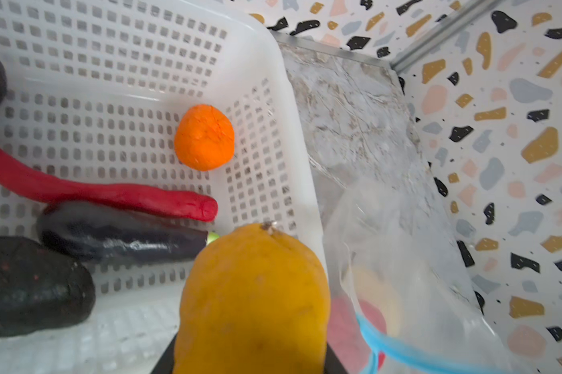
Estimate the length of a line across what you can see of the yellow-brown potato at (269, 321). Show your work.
True size ≈ 4.1 cm
Edge pixels: (180, 321), (328, 321)
Apparent size = 328 − 180 = 148 px
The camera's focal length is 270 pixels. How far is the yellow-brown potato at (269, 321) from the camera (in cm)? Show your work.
Distance = focal length × true size ÷ apparent size = 270 × 4.1 ÷ 148 = 7.5 cm
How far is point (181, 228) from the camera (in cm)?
24.1
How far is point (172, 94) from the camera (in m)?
0.297
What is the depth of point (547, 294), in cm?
50.5
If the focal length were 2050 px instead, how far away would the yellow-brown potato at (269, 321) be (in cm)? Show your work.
Distance = focal length × true size ÷ apparent size = 2050 × 4.1 ÷ 148 = 56.8 cm
